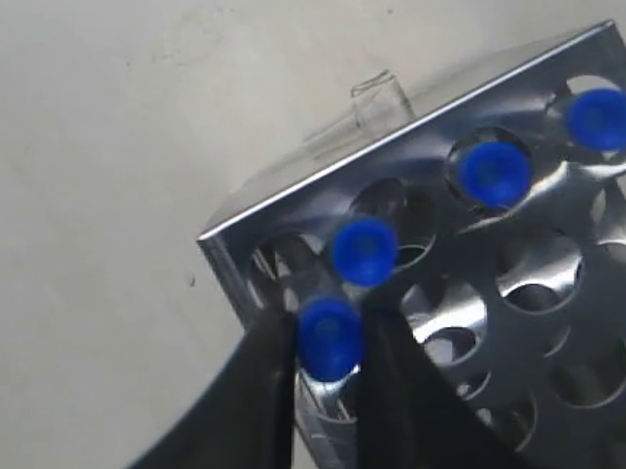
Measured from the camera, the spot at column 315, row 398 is 7 inches away.
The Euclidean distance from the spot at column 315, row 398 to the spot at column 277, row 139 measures 4 inches.
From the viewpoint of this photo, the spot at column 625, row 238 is 7 inches away.
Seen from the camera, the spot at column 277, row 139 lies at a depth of 10 inches.
